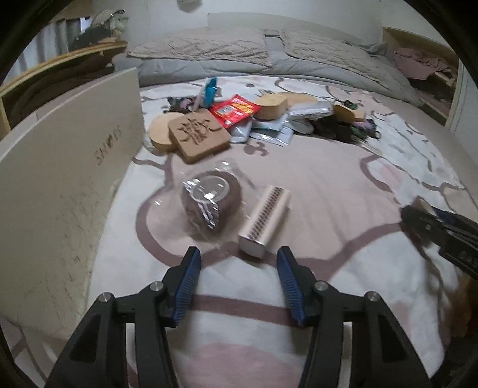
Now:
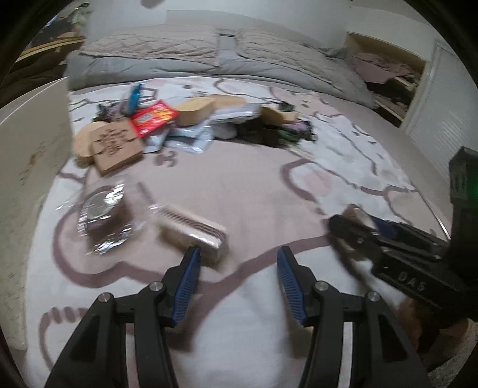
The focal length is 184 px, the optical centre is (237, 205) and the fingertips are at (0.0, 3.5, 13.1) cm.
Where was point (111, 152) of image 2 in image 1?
[197, 140]
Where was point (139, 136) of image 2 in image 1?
[224, 126]
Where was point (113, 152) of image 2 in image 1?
[200, 140]
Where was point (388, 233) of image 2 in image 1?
[448, 222]
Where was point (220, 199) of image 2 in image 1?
[317, 187]
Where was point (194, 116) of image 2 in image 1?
[274, 111]
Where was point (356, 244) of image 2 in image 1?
[425, 230]
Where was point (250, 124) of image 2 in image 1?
[326, 121]
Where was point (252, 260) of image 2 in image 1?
[355, 239]
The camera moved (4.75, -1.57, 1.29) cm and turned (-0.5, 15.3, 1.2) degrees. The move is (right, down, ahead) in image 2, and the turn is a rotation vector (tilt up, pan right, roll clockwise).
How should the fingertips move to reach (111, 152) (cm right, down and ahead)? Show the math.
Match in image 1: (197, 140)
Lens distortion: too large to triangulate
Depth ≈ 17.9 cm
Right of the camera ≈ -15.2 cm
Down from the camera ≈ -6.4 cm
Offset = (right, down, depth) - fingertips = (-15.2, -6.4, 17.9) - (0.0, 3.5, 13.1) = (-15.2, -9.9, 4.8) cm
Would closing now pinch that exact spot? no
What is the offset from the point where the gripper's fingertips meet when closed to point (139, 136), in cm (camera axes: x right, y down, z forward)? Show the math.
Match in image 1: (224, 126)
Lens distortion: too large to triangulate
Depth ≈ 20.2 cm
Right of the camera ≈ -12.7 cm
Down from the camera ≈ -8.9 cm
Offset = (right, down, depth) - fingertips = (-12.7, -8.9, 20.2) - (0.0, 3.5, 13.1) = (-12.7, -12.4, 7.1) cm
Would closing now pinch that exact spot? no
